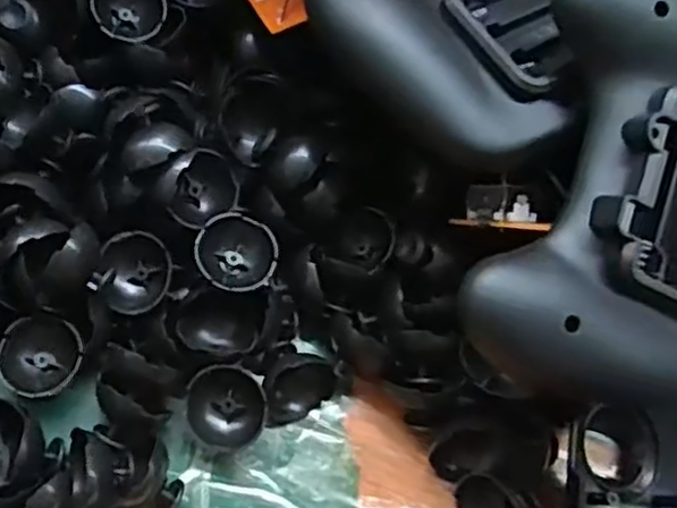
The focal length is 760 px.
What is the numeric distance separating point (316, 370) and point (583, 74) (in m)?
0.123

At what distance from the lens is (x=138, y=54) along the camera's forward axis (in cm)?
26.4

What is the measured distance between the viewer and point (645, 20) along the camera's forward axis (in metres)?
0.227

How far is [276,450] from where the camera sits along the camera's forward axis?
265mm

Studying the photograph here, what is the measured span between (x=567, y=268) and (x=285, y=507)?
0.386ft

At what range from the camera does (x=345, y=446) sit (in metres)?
0.271

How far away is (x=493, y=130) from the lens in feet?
0.760

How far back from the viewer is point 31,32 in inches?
10.20

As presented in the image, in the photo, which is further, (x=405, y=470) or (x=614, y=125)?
(x=405, y=470)

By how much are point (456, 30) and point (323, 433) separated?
0.140m

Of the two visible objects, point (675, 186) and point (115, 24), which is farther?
point (115, 24)

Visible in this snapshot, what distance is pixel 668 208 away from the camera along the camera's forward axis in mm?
237

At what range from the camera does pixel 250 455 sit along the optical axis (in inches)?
10.32

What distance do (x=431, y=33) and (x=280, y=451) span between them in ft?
0.476

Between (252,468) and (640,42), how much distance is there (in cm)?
17.5

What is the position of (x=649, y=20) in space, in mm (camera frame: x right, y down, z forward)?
(83, -65, 228)

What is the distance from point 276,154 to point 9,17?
0.106 meters

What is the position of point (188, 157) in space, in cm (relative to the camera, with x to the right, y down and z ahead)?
(-5.0, -3.2, 24.7)

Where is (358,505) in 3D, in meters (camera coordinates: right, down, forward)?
(0.004, 0.083, 0.265)

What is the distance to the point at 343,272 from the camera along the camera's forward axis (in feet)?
0.907
